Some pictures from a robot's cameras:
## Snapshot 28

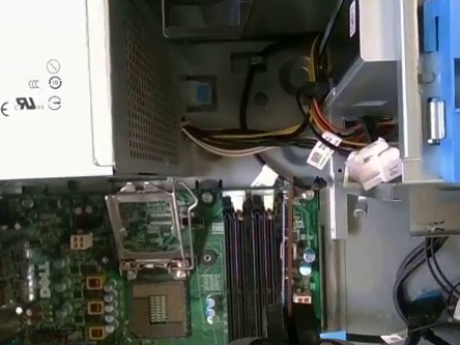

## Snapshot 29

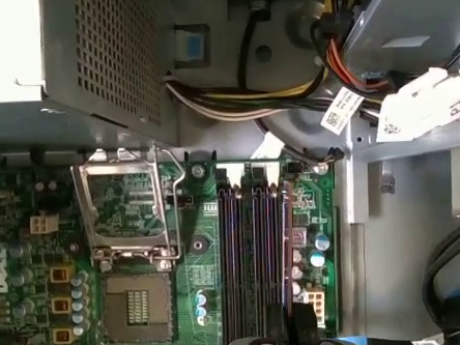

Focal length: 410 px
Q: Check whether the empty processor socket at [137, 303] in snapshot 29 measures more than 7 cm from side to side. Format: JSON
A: {"value": false}
